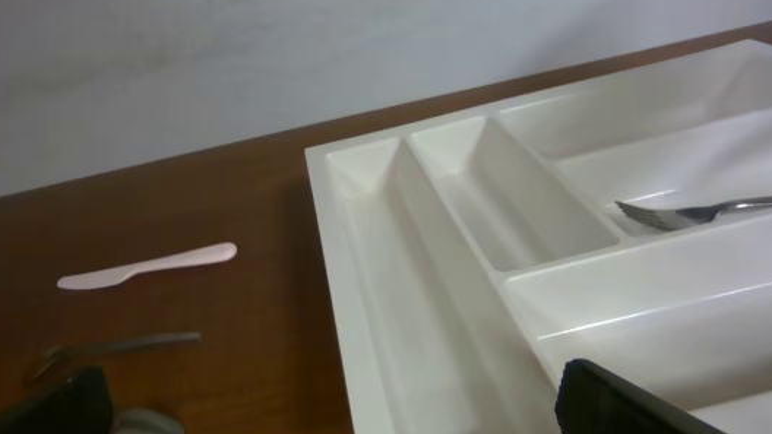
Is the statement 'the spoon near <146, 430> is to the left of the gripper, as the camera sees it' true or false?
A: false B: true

B

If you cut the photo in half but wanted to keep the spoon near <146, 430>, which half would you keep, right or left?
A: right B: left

B

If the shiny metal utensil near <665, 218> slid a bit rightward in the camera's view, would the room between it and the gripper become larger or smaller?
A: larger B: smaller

A

